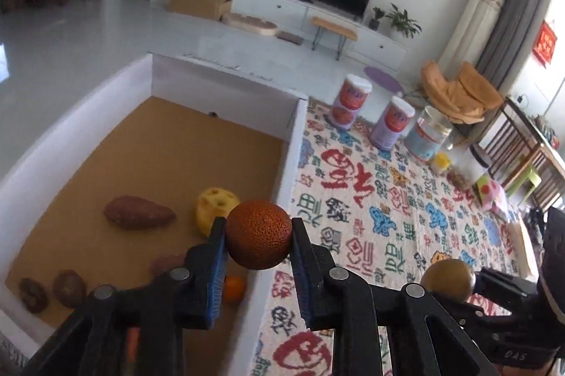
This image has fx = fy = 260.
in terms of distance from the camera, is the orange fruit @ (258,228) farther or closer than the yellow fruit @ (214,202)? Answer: closer
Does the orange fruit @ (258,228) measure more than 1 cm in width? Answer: yes
